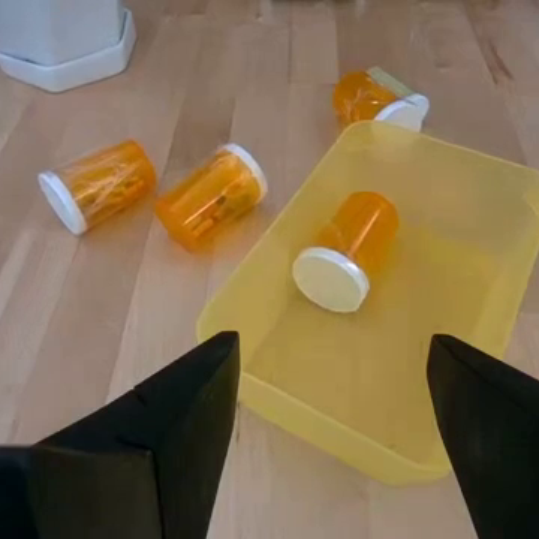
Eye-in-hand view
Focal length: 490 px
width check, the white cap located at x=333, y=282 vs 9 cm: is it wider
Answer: no
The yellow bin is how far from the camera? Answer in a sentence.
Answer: The estimated depth of the yellow bin from the camera is 27.7 cm.
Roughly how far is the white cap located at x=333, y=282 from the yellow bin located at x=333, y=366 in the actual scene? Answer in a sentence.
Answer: As the crow flies, the white cap located at x=333, y=282 to the yellow bin located at x=333, y=366 is 4.8 cm.
